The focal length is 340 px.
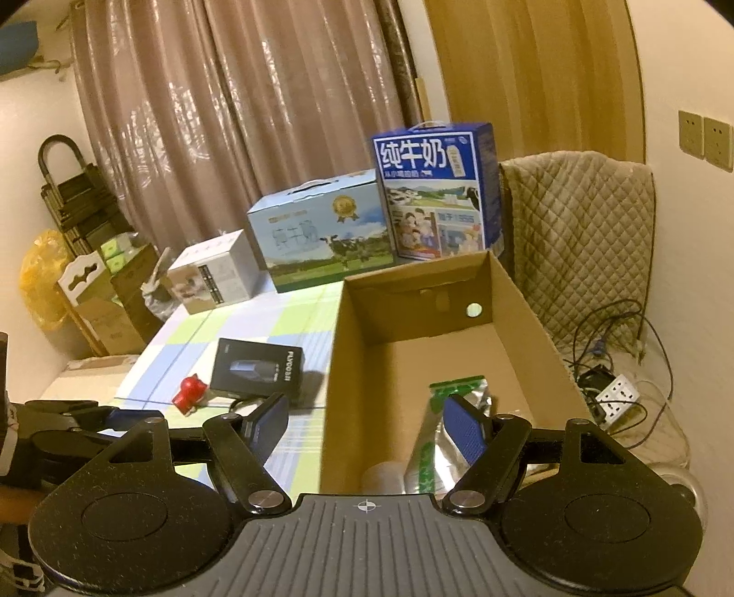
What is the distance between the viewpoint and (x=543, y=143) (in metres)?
0.605

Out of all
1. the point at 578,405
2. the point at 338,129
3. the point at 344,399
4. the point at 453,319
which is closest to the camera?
the point at 578,405

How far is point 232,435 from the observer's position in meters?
0.081

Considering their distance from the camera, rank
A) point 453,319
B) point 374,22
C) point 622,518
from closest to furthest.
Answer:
1. point 622,518
2. point 453,319
3. point 374,22

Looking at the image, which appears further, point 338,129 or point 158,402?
point 338,129

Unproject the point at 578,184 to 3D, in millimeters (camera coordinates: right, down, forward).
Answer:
(462, -290, 599)

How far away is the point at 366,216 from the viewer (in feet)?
2.143

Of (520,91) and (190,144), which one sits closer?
(520,91)

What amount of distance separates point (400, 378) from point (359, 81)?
1.333m

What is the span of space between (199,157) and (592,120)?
5.506 ft

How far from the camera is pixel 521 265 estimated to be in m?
0.702

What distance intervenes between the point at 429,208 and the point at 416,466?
485 mm

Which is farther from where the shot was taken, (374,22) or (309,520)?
(374,22)

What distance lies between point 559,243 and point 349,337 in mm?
536

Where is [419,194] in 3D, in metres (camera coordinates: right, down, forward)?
(0.104, -0.240, 0.634)

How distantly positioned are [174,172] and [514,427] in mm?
1955

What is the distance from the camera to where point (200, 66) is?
1.172 metres

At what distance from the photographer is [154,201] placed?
161.9cm

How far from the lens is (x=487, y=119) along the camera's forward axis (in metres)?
0.597

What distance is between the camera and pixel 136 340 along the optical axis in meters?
1.218

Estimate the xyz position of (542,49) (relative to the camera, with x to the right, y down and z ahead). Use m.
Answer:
(0.369, -0.560, 0.479)

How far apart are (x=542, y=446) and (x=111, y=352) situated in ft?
5.538

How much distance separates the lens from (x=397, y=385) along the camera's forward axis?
1.531 ft
